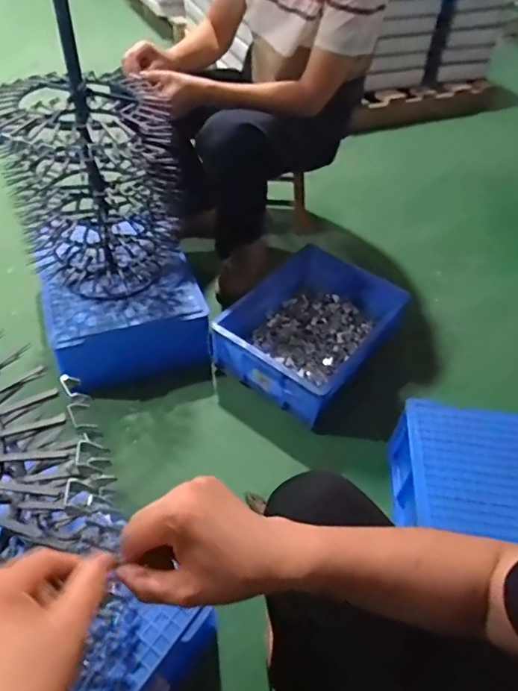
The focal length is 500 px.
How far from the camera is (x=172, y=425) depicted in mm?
1069

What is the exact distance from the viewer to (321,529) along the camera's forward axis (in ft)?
1.321

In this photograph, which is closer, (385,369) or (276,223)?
(385,369)

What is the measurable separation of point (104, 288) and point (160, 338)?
161mm

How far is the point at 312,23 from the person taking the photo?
1044 mm

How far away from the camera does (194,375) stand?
3.857ft

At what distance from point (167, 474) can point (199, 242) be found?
2.198 feet

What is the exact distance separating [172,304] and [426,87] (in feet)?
4.634

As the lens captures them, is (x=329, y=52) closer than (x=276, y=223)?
Yes

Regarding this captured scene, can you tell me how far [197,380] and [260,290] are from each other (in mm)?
276

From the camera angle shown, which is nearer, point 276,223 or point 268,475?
point 268,475

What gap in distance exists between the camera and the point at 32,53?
2.161m

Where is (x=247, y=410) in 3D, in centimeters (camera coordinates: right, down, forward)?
(-2.6, 14.6, 113.3)

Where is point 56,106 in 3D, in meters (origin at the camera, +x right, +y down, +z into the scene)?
(-0.410, -0.485, 1.014)

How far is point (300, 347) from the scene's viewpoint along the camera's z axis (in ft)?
3.884

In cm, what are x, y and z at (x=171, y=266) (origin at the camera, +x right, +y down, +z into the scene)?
(-20.4, -18.4, 116.2)

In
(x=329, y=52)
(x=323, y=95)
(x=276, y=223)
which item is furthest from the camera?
(x=276, y=223)

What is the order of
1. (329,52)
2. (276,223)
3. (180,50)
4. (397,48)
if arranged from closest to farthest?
(329,52), (180,50), (276,223), (397,48)

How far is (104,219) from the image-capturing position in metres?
0.984

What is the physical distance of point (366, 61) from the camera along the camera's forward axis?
1.132 metres

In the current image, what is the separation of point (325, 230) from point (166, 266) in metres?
0.625

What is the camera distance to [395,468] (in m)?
0.989

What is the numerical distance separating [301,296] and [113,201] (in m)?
0.518
